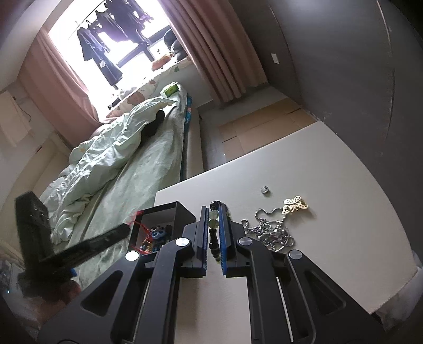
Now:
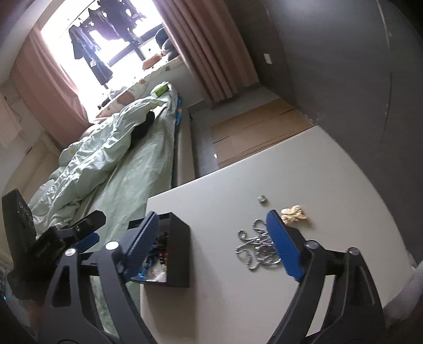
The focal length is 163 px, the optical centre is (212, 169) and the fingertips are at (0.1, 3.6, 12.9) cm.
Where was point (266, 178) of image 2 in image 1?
[269, 170]
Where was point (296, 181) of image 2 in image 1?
[298, 173]
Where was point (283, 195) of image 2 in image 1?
[284, 186]
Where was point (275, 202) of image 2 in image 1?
[277, 193]
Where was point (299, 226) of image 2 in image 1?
[301, 216]
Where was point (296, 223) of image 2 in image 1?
[297, 213]
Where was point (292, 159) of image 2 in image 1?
[294, 153]
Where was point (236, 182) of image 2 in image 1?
[240, 174]
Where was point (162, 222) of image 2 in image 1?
[168, 212]
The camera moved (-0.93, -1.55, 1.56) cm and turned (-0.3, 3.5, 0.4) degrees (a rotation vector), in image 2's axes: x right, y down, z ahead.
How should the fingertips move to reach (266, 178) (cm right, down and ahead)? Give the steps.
In image 1: (269, 170)
Lens distortion: small
Corrected for the turn = (269, 170) rotated by (0.3, -3.5, -0.4) degrees = (258, 169)
Disparity in y = 169 − 178 = -9 px, too small to triangulate
Depth ≈ 28.3 cm
Right of the camera ≈ 9.9 cm
Down from the camera ≈ 1.6 cm
From the fingertips = (right, down, depth) − fingertips = (9.9, 1.6, 28.3) − (0.1, 3.6, 12.9) = (9.8, -2.0, 15.4) cm
Would closing now pinch that exact spot? no
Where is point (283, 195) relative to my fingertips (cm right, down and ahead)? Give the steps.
In image 1: (284, 186)
Lens distortion: too large to triangulate
Depth ≈ 24.6 cm
Right of the camera ≈ 11.6 cm
Down from the camera ≈ 4.2 cm
From the fingertips = (right, down, depth) − fingertips = (11.6, 4.2, 24.6) − (0.1, 3.6, 12.9) = (11.5, 0.6, 11.7) cm
Would closing now pinch that exact spot? no
